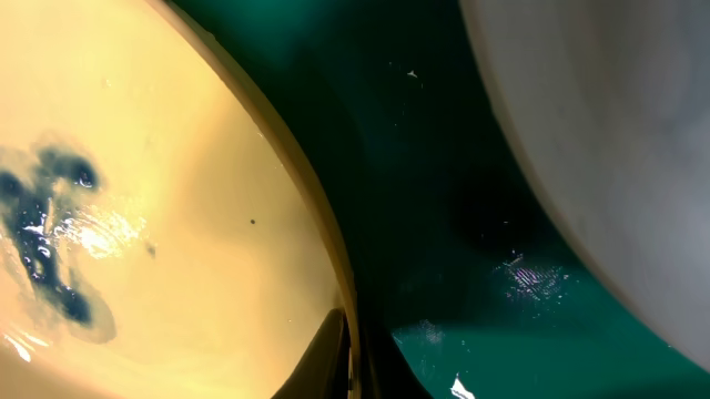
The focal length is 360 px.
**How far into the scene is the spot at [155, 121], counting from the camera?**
Around 3.6 inches.

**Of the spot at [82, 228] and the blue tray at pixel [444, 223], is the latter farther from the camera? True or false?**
False.

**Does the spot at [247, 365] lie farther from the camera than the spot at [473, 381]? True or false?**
True.

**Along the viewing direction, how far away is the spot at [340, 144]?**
Around 3.2 inches.

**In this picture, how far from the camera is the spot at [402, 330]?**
Around 3.8 inches.

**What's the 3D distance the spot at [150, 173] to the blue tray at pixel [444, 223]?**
Around 3.1 inches.

